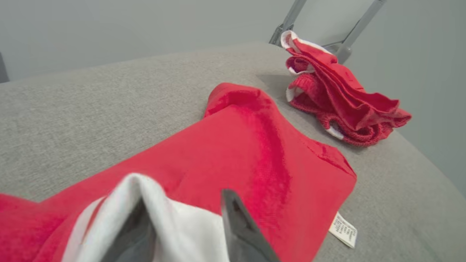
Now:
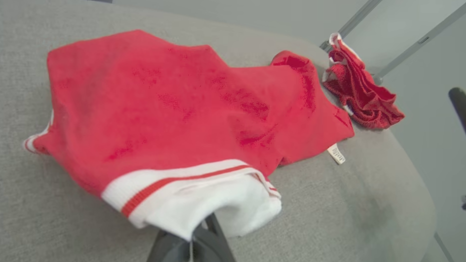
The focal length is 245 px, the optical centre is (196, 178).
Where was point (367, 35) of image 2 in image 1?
[320, 6]
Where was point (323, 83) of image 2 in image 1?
[290, 103]
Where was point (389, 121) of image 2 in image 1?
[392, 126]
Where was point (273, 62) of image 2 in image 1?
[209, 109]
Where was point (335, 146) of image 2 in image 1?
[337, 215]
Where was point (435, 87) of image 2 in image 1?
[411, 43]
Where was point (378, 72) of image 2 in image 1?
[343, 40]
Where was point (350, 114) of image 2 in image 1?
[340, 139]
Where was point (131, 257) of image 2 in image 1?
out of view
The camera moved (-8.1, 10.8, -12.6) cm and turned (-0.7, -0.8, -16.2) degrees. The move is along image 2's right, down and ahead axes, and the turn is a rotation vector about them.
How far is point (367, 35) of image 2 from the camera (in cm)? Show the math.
In image 1: (320, 6)
Lens distortion: too large to triangulate
Depth ~ 107.9 cm
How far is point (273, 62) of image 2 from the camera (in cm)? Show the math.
In image 1: (209, 109)
Lens distortion: small
Without the rotation = (209, 109) rotated by (0.7, 0.8, 16.2) degrees = (232, 113)
Shift in y = 113 - 62 = 51 px
Pixels from centre = 113 - 178 = -65 px
Depth = (focal length * move down - pixels from centre * move ahead) / shift = (245 * 10.8 - (-65) * (-12.6)) / 51 = (2646 - 819) / 51 = 1827 / 51 = 35.8 cm
